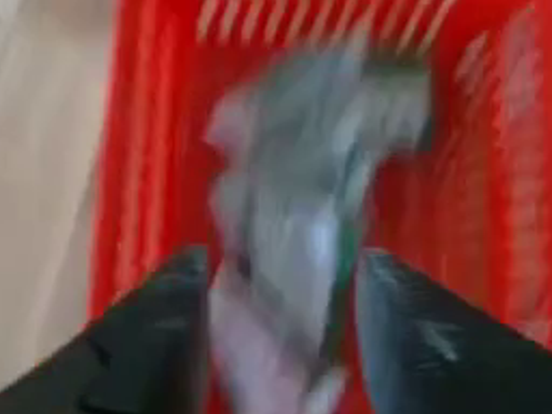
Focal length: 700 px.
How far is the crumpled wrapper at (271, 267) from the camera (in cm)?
21.0
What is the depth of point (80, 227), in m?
0.217
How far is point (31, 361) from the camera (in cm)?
20.8
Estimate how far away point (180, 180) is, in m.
0.214
